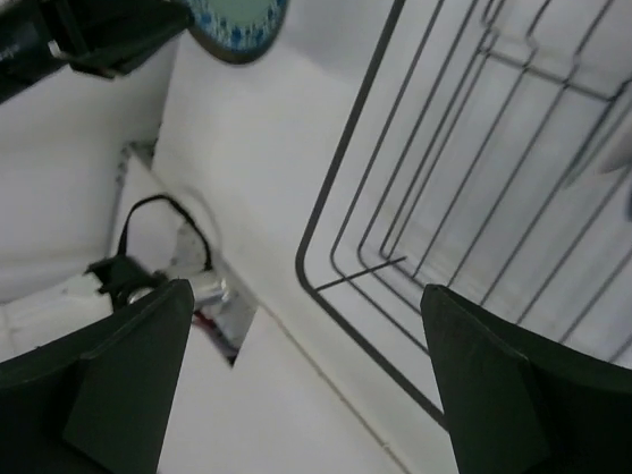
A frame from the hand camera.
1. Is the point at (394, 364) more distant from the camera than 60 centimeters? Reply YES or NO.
NO
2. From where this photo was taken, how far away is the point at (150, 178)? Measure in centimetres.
75.1 centimeters
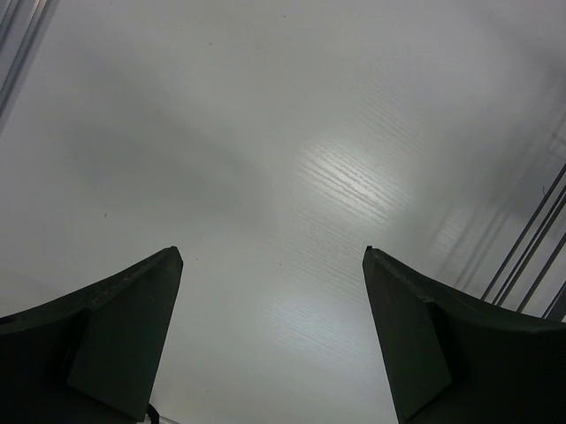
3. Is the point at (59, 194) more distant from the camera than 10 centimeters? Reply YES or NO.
YES
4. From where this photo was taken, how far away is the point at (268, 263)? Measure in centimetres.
33.3 centimeters
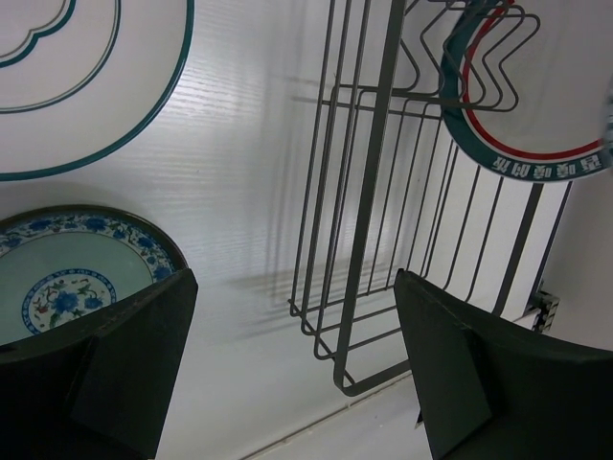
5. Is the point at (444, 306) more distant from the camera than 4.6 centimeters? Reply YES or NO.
YES
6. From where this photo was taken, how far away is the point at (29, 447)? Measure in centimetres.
6.6 centimeters
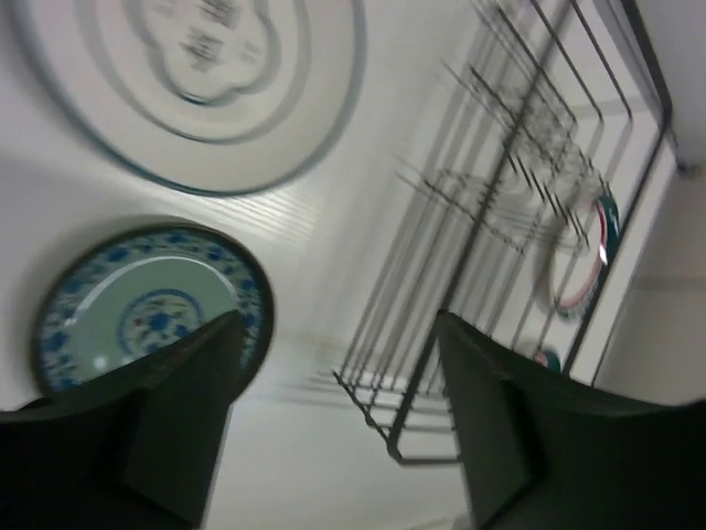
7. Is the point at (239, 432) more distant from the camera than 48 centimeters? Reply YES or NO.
NO
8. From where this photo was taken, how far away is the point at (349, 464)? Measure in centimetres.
44.6 centimeters
